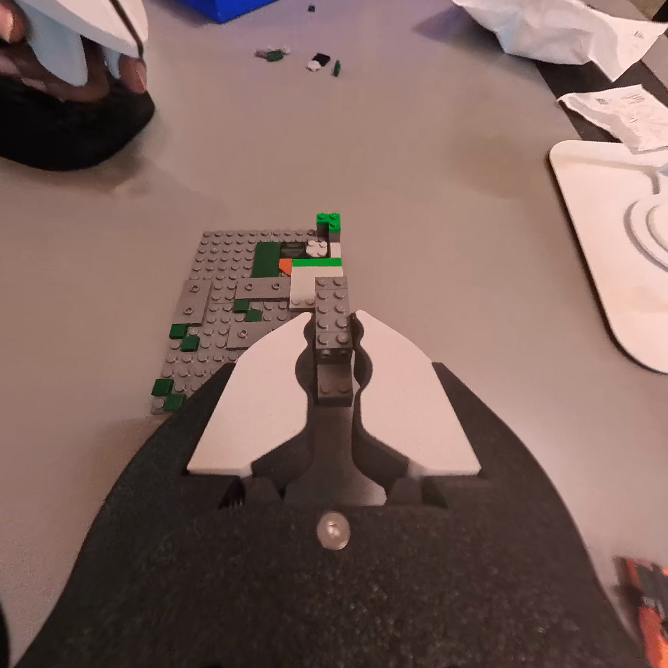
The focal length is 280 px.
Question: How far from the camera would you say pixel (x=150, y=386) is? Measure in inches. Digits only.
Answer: 6.7

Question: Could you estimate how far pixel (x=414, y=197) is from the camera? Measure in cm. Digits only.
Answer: 23.8

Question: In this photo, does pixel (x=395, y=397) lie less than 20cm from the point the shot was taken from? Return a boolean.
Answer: true

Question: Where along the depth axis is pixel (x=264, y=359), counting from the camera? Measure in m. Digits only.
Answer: 0.096

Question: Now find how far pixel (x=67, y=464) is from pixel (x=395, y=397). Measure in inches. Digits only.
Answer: 7.3

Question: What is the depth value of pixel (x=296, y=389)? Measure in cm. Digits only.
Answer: 8.4

